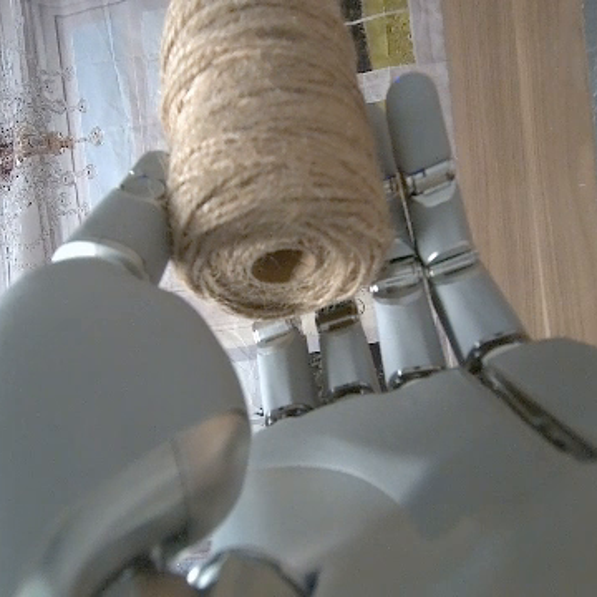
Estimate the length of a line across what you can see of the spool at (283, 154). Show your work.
Physical size ≈ 5.2 cm
Endpoints: (166, 163), (375, 148)
Size in pixels = √((375 − 166)² + (163 − 148)²) = 210 px
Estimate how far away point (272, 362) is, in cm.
12.8
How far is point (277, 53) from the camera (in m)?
0.087
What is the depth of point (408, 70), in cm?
56.3
